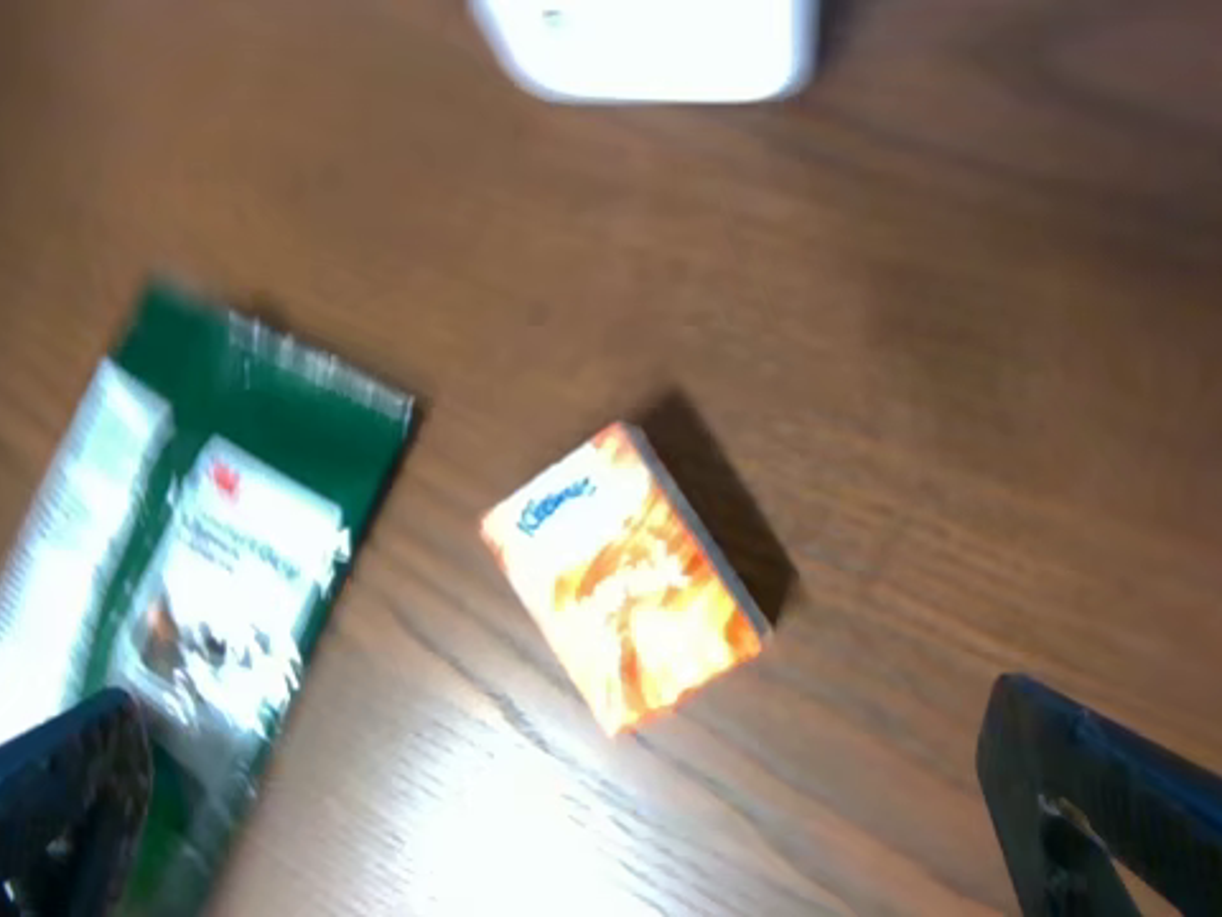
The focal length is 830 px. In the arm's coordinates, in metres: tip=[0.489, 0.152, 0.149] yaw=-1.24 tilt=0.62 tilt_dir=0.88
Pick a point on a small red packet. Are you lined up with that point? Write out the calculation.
Small red packet: pixel (637, 599)
Going straight down, the gripper lands at: (724, 630)
Gap right in the image ≈ -0.023 m
Gap up in the image ≈ 0.008 m
Image right, in the arm's axes = (cos(yaw), sin(yaw)) = (cos(-1.24), sin(-1.24)) = (0.325, -0.946)
Image up, in the arm's axes = (-sin(yaw), cos(yaw)) = (0.946, 0.325)
Move = gap right × image right + gap up × image up = -0.023 × (0.325, -0.946) + 0.008 × (0.946, 0.325) = (0.000, 0.024) m
Target = tip + move = (0.489, 0.152) + (0.000, 0.024) = (0.489, 0.176) m
Length of the move = √(0.000² + 0.024²) = 0.024 m
Lined up (within 0.02 m)? 0.024 ≥ 0.02, so no
